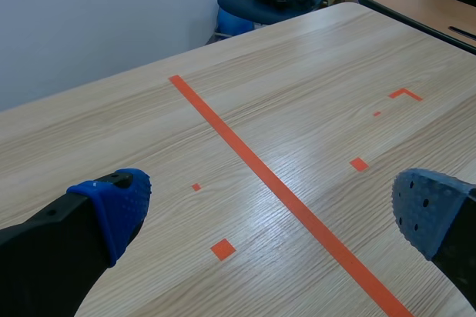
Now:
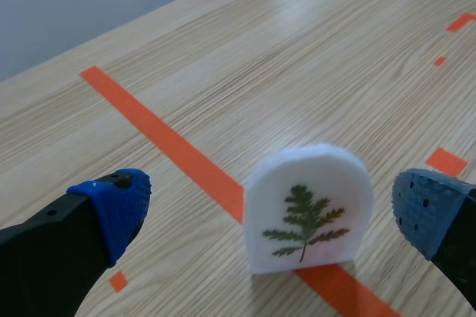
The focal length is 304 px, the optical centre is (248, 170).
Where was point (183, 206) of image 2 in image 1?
[228, 161]
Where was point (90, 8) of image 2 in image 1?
[145, 7]
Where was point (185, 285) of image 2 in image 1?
[227, 193]
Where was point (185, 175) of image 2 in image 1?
[230, 147]
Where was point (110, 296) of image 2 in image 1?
[193, 192]
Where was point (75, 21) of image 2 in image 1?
[131, 16]
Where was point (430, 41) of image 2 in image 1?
[377, 101]
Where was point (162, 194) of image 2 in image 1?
[217, 154]
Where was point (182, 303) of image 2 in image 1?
[225, 199]
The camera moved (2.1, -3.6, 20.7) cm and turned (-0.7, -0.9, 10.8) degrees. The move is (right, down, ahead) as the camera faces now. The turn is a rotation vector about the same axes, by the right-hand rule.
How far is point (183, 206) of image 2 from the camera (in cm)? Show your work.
In image 1: (228, 161)
Lens distortion: small
Corrected for the turn = (228, 161) rotated by (0.7, 0.9, -10.8) degrees = (231, 161)
Parallax in x = 231 - 183 = 48 px
Pixels from centre = 231 - 248 = -17 px
Depth = (focal length · move right - pixels from centre · move ahead) / parallax = (304 · 2.1 - (-17) · 20.7) / 48 = (638.4 - (-351.9)) / 48 = 990.3 / 48 = 20.6 cm
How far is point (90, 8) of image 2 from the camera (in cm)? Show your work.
In image 1: (145, 7)
Lens distortion: small
Corrected for the turn = (145, 7) rotated by (0.7, 0.9, -10.8) degrees = (121, 25)
Parallax in x = 121 - 90 = 31 px
Pixels from centre = 121 - 248 = -127 px
Depth = (focal length · move right - pixels from centre · move ahead) / parallax = (304 · 2.1 - (-127) · 20.7) / 31 = (638.4 - (-2628.9)) / 31 = 3267.3 / 31 = 105.4 cm
